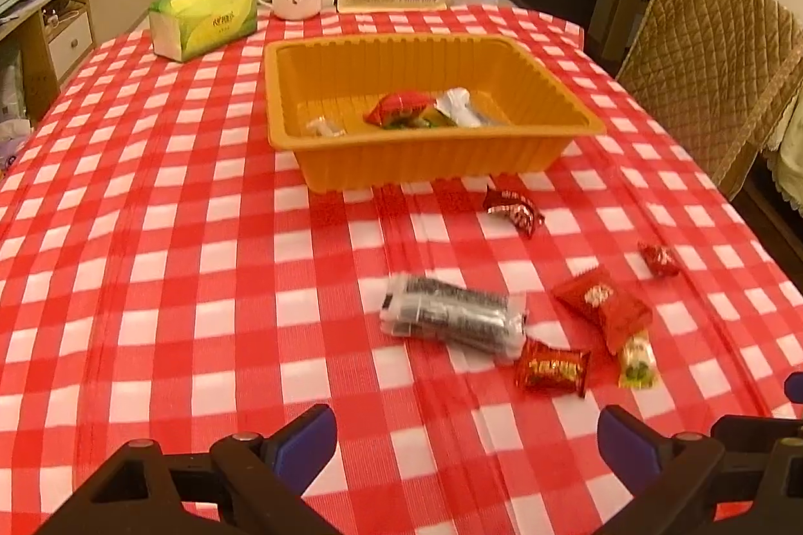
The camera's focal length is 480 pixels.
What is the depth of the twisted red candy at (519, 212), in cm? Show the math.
Real size ~ 5.0 cm
Edge pixels: (485, 192), (539, 225)
Size in pixels = sqrt((539 - 485)**2 + (225 - 192)**2) = 63 px
Depth = focal length * real size / size in pixels = 480 * 5.0 / 63 = 38.1 cm
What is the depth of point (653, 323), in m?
0.339
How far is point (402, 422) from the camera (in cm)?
26.0
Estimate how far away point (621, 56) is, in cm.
278.4
